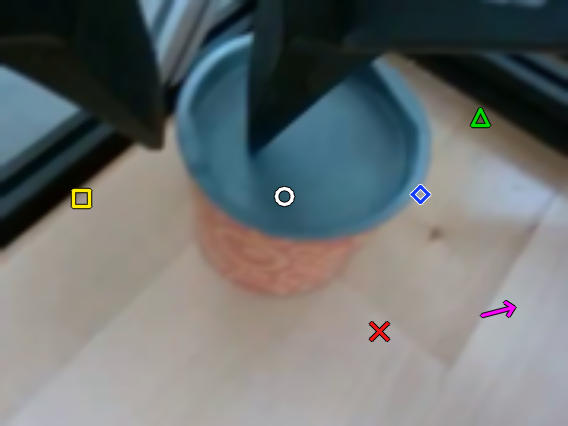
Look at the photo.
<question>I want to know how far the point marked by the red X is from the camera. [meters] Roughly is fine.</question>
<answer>0.14 meters</answer>
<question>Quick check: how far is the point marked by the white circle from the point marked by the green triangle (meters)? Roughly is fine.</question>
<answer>0.13 meters</answer>
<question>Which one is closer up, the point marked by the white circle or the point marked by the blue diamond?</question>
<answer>the point marked by the white circle</answer>
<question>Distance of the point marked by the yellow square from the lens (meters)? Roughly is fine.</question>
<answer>0.15 meters</answer>
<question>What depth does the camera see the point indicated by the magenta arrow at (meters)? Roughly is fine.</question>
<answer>0.15 meters</answer>
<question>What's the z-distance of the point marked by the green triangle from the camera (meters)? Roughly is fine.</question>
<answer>0.19 meters</answer>
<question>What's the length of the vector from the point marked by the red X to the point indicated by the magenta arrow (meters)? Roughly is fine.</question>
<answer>0.05 meters</answer>
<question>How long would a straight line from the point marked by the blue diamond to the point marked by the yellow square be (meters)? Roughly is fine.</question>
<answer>0.13 meters</answer>
